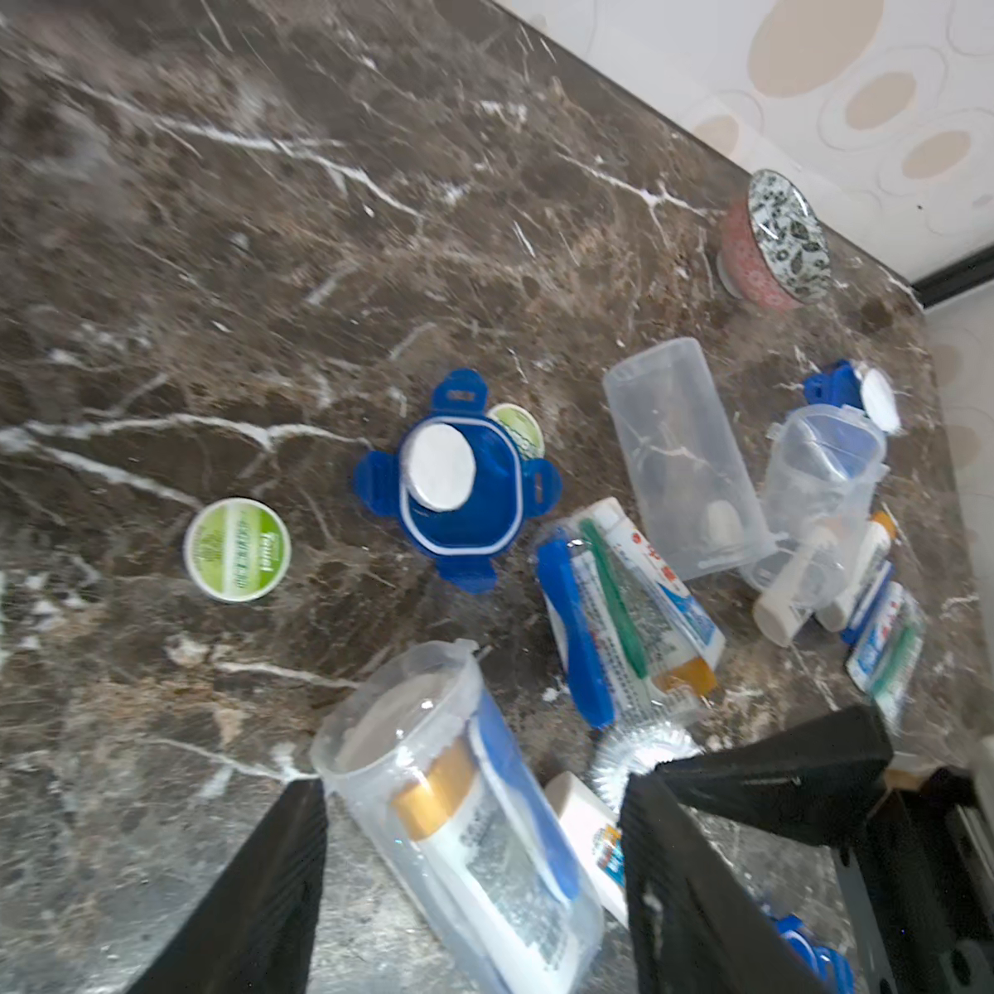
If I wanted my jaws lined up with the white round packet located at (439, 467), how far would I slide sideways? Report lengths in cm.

1.8 cm to the left, approximately.

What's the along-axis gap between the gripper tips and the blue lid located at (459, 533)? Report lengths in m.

Approx. 0.215 m.

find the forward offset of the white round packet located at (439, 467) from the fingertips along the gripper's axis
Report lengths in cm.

About 22.1 cm along the axis.

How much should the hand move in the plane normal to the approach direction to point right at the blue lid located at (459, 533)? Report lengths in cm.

The gripper should go 0.7 cm to the left and 7.4 cm down.

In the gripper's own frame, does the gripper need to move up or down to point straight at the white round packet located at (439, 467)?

Shift down.

